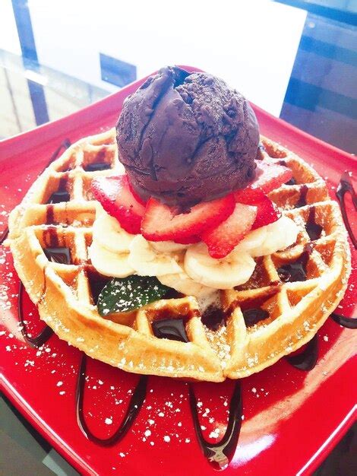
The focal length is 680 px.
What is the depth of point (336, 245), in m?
0.38
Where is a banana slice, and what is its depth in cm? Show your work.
Pixel: (218, 268)
Opposite edges: (184, 262), (252, 272)
Span in pixels = sqrt((252 - 184)^2 + (272 - 262)^2) = 69 px
True span: about 3.4 cm
Distance = focal length * true span / span in pixels = 680 * 3.4 / 69 = 33.5 cm
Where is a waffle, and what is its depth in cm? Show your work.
Pixel: (132, 330)
Opposite edges: (14, 254), (342, 296)
Span in pixels = sqrt((342 - 14)^2 + (296 - 254)^2) = 331 px
True span: about 17.3 cm
Distance = focal length * true span / span in pixels = 680 * 17.3 / 331 = 35.5 cm
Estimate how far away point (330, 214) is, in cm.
40.1
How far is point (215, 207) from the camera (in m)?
0.33
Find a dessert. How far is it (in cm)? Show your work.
Pixel: (180, 251)
Opposite edges: (9, 233), (349, 271)
Span in pixels = sqrt((349 - 9)^2 + (271 - 233)^2) = 342 px
True span: about 17.4 cm
Distance = focal length * true span / span in pixels = 680 * 17.4 / 342 = 34.6 cm
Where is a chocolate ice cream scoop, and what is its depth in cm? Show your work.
Pixel: (186, 138)
Opposite edges: (118, 123), (256, 152)
Span in pixels = sqrt((256 - 118)^2 + (152 - 123)^2) = 141 px
True span: about 6.6 cm
Distance = focal length * true span / span in pixels = 680 * 6.6 / 141 = 31.8 cm
